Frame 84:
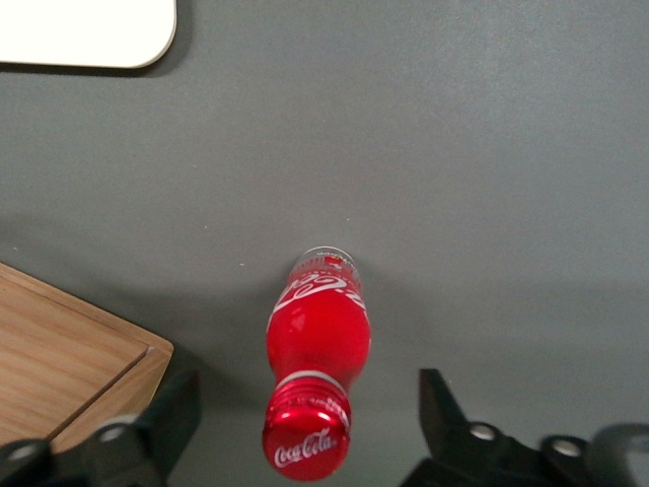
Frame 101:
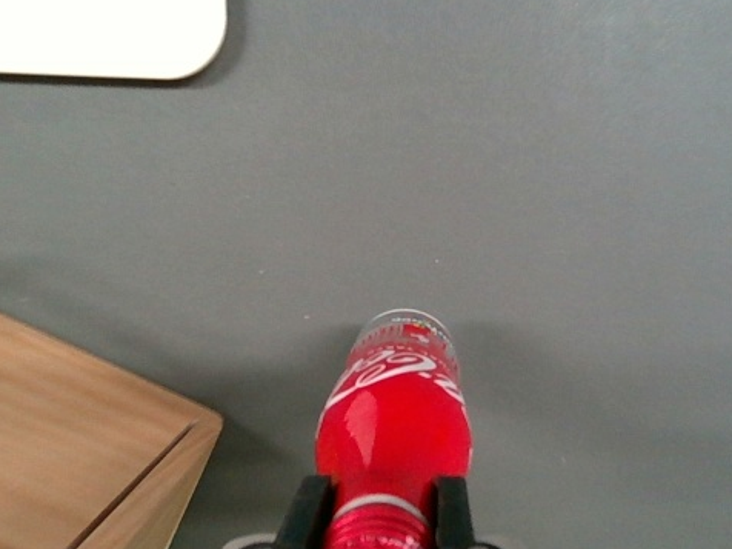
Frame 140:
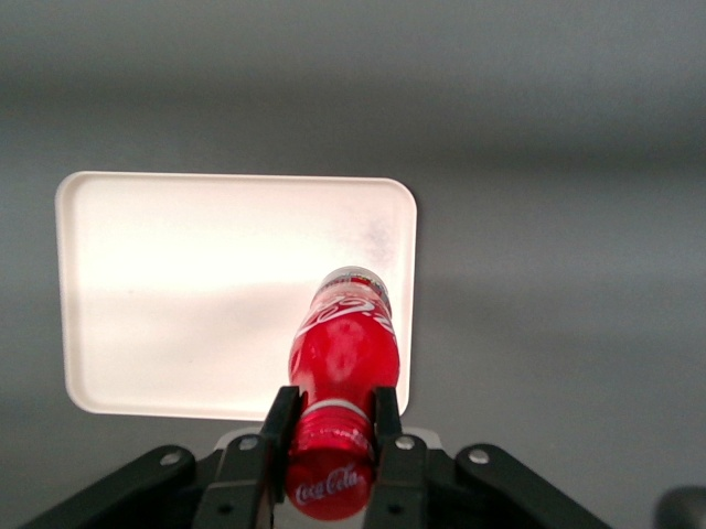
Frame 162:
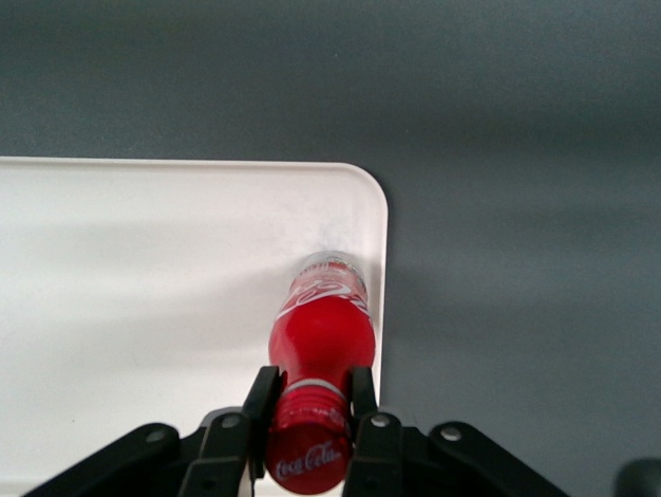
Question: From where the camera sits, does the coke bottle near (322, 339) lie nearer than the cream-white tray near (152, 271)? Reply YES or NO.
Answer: YES

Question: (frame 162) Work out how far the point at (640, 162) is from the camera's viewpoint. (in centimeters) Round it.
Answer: 29

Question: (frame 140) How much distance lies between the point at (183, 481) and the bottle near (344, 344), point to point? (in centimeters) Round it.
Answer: 8

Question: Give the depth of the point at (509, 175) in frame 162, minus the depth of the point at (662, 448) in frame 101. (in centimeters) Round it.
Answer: -8

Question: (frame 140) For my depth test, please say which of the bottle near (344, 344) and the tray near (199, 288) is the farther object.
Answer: tray

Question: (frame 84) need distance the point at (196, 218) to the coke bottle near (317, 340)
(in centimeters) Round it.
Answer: 17

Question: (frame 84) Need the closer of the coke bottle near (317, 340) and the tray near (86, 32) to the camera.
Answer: coke bottle

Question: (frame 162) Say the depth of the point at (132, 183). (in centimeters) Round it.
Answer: 29

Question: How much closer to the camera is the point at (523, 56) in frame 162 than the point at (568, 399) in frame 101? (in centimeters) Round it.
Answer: 9

